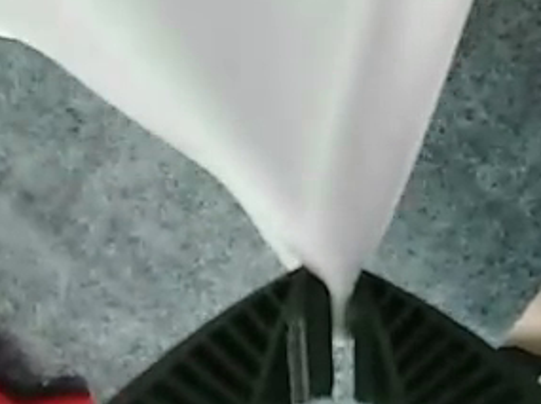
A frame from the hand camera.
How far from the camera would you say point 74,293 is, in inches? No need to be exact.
7 inches
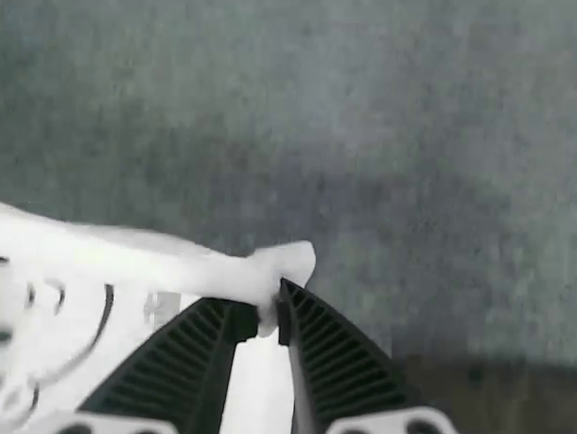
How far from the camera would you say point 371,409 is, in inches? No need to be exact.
3 inches
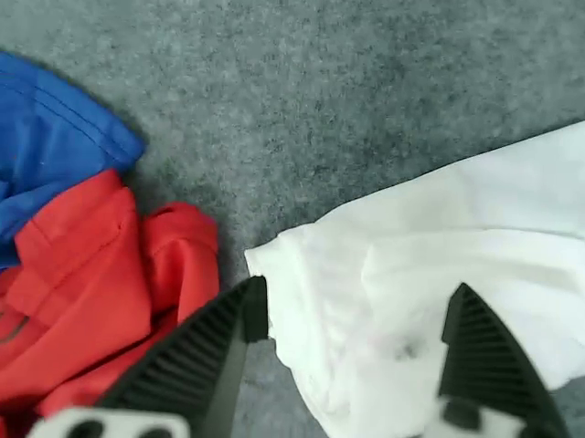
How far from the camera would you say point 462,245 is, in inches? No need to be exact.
8 inches
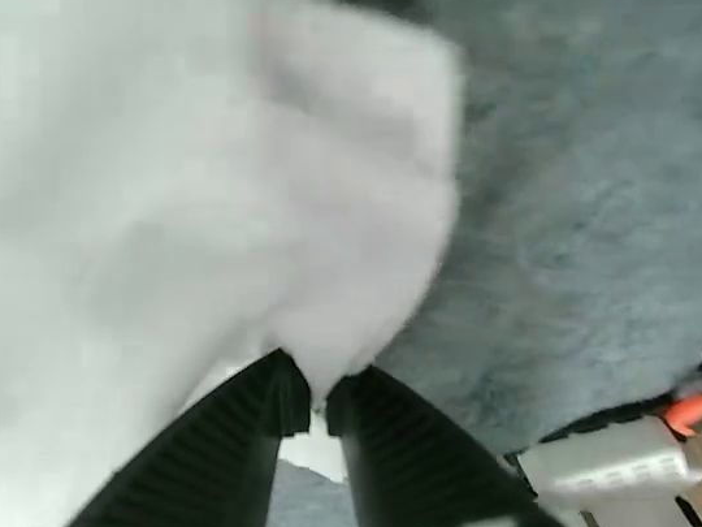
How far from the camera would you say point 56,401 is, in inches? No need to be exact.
5 inches
